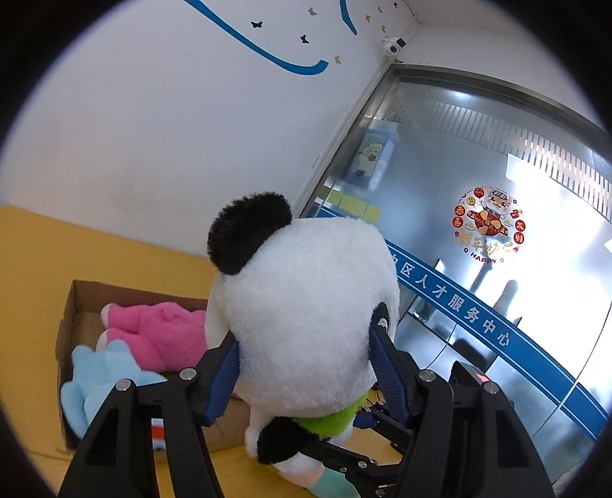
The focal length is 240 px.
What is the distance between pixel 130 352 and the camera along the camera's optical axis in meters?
0.28

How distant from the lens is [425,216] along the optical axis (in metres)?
0.84

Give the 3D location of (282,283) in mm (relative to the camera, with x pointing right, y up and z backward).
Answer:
(-11, -9, -105)

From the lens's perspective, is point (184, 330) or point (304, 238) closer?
point (304, 238)

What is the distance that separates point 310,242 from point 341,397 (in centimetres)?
8.0

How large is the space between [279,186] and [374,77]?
85.6cm

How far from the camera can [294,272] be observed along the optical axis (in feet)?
0.35

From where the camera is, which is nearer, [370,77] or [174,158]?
[174,158]

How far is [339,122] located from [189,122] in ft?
2.38

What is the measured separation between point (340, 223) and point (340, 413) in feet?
0.36

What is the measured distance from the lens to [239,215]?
0.355 ft

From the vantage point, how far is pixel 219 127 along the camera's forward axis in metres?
0.73

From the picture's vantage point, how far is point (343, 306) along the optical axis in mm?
105

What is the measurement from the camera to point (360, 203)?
104.6 centimetres

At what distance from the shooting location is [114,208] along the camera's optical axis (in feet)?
2.04

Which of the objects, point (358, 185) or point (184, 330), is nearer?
point (184, 330)

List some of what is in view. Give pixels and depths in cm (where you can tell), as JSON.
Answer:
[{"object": "glass door", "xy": [478, 192]}, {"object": "light blue plush", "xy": [103, 379]}, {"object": "pink plush", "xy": [153, 333], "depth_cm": 33.8}, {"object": "cardboard box", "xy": [77, 307]}]

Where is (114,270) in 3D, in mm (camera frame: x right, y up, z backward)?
(-555, -18, -512)
